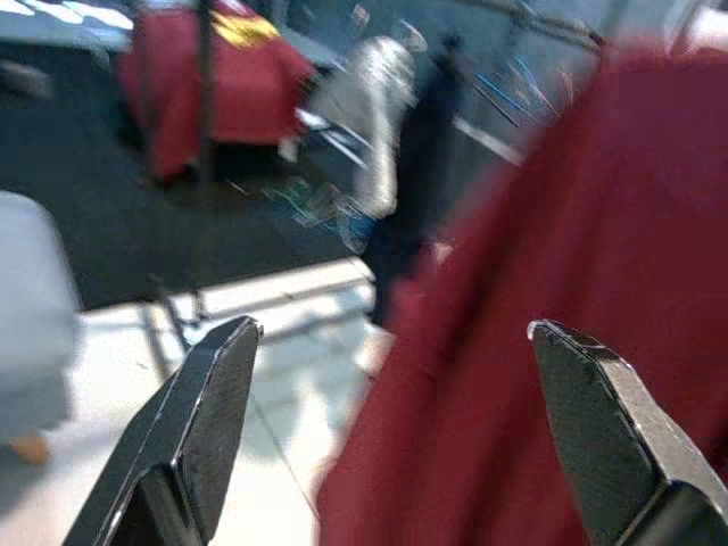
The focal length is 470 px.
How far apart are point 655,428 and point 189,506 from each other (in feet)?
0.243

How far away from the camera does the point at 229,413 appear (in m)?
0.088

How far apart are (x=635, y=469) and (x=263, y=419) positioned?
3.492 feet

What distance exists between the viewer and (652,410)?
0.247 feet

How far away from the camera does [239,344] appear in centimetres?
9.6

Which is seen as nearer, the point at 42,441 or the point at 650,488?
the point at 650,488

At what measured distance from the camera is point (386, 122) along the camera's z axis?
2.484 feet

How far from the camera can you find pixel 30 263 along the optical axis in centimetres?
82.3

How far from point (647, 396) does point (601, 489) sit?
0.059 ft

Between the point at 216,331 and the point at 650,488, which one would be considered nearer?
the point at 650,488

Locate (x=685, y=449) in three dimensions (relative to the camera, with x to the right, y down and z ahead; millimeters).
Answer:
(48, 27, 69)

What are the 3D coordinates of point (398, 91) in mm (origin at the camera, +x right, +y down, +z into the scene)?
(55, -327, 825)

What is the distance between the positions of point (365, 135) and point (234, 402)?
2.428ft

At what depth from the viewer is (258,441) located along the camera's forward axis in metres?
1.002

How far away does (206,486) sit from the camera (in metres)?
0.076

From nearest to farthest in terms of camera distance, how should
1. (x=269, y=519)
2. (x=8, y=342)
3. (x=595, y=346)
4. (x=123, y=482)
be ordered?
(x=123, y=482) → (x=595, y=346) → (x=8, y=342) → (x=269, y=519)

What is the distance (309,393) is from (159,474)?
1110 mm

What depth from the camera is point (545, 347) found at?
10.6 centimetres

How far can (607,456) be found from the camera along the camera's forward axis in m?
0.077

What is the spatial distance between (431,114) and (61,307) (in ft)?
2.476

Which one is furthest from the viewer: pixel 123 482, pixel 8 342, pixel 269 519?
pixel 269 519

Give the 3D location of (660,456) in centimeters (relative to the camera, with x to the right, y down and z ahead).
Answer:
(4.3, 2.7, 6.7)

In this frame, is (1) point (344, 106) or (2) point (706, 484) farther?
(1) point (344, 106)
